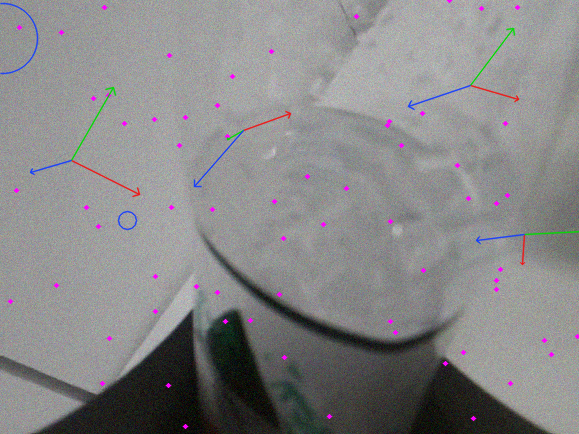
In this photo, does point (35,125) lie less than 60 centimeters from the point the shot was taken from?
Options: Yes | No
Yes
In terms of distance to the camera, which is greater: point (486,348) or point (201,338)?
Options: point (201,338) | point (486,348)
point (486,348)
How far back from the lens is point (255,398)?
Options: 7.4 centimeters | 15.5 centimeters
7.4 centimeters
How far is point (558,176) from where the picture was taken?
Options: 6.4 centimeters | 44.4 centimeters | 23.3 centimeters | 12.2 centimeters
23.3 centimeters
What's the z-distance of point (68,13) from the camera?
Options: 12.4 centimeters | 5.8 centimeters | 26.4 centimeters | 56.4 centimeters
26.4 centimeters
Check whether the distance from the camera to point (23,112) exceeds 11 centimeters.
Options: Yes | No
Yes
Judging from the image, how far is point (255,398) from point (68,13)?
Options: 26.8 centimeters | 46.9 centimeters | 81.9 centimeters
26.8 centimeters
